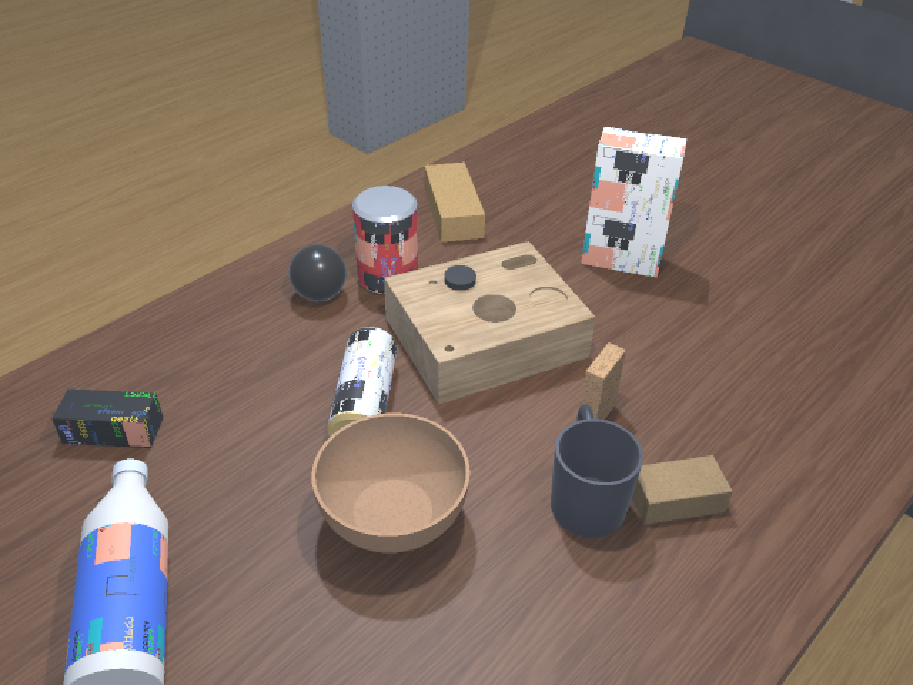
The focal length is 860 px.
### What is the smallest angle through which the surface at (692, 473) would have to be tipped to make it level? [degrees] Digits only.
0

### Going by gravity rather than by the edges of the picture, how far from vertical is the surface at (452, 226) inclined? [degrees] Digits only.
0

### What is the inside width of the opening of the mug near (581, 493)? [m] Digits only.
0.07

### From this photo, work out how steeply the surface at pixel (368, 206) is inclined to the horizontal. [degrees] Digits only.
1

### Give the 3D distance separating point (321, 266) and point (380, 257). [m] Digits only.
0.07

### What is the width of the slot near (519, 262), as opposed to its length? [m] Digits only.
0.02

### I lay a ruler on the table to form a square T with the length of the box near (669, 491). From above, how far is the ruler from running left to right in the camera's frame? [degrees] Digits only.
78

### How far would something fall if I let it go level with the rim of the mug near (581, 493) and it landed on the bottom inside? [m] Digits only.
0.07

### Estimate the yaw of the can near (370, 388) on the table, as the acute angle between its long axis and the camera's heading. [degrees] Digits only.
3

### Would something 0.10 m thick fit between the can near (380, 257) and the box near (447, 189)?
No.

